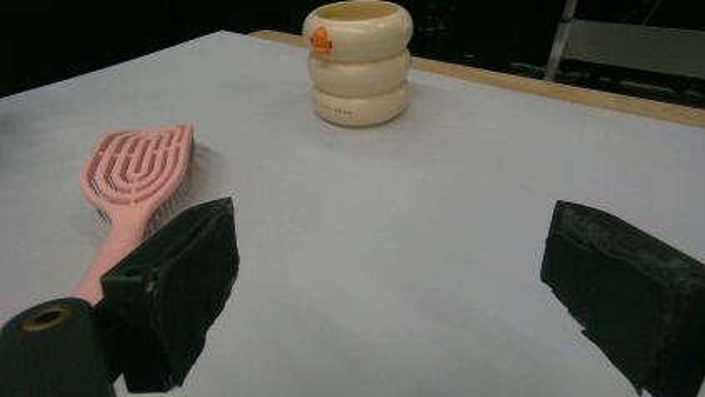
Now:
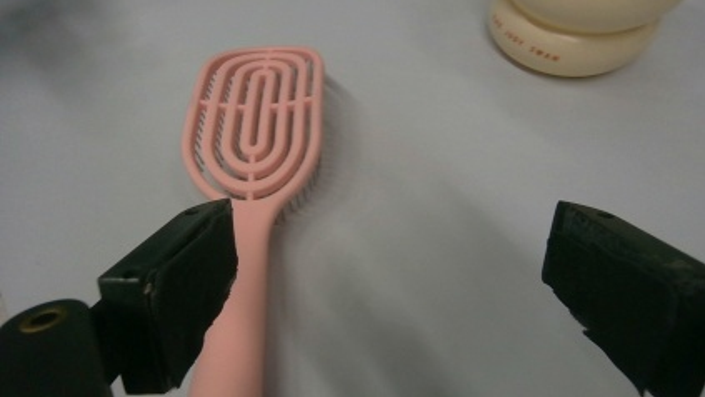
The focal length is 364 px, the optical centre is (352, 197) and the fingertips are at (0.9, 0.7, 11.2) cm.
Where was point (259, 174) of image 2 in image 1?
[139, 188]
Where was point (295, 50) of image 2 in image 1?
[174, 126]
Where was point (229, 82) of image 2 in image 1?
[122, 143]
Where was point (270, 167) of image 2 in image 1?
[148, 183]
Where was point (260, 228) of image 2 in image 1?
[138, 221]
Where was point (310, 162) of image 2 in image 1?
[177, 174]
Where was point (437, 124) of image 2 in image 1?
[280, 160]
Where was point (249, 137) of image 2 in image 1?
[134, 169]
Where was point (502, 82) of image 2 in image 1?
[324, 134]
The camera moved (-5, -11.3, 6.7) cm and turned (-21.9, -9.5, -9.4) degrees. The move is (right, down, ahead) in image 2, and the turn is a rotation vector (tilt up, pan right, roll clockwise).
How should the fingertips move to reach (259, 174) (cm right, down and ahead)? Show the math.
Same point in image 1: (139, 188)
Lens distortion: small
Without the rotation = (139, 188) rotated by (21.9, 9.5, 9.4) degrees = (213, 15)
Shift in y = 15 - 174 = -159 px
Pixels from centre = 15 - 197 = -182 px
Depth = (focal length * move down - pixels from centre * move ahead) / shift = (364 * (-11.3) - (-182) * 6.7) / (-159) = (-4113.2 - (-1219.4)) / (-159) = -2893.8 / (-159) = 18.2 cm
Right of the camera = (x - centre x) * depth / focal length = (259 - 352) * 18.2 / 364 = -4.6 cm
Down from the camera = (y - centre y) * depth / focal length = (174 - 197) * 18.2 / 364 = -1.1 cm
Offset = (right, down, depth) - fingertips = (-4.6, -1.1, 18.2) - (0.9, 0.7, 11.2) = (-5.5, -1.8, 7.0) cm
Would the fingertips close on that exact spot? no
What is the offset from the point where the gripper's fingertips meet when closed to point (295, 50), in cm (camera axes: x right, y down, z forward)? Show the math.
Same point in image 1: (174, 126)
Lens distortion: small
Without the rotation = (174, 126) rotated by (21.9, 9.5, 9.4) degrees = (247, -56)
Shift in y = -56 - 50 = -106 px
Pixels from centre = -56 - 197 = -253 px
Depth = (focal length * move down - pixels from centre * move ahead) / shift = (364 * (-11.3) - (-253) * 6.7) / (-106) = (-4113.2 - (-1695.1)) / (-106) = -2418.1 / (-106) = 22.8 cm
Right of the camera = (x - centre x) * depth / focal length = (295 - 352) * 22.8 / 364 = -3.6 cm
Down from the camera = (y - centre y) * depth / focal length = (50 - 197) * 22.8 / 364 = -9.2 cm
Offset = (right, down, depth) - fingertips = (-3.6, -9.2, 22.8) - (0.9, 0.7, 11.2) = (-4.5, -9.9, 11.6) cm
Would the fingertips close on that exact spot? no
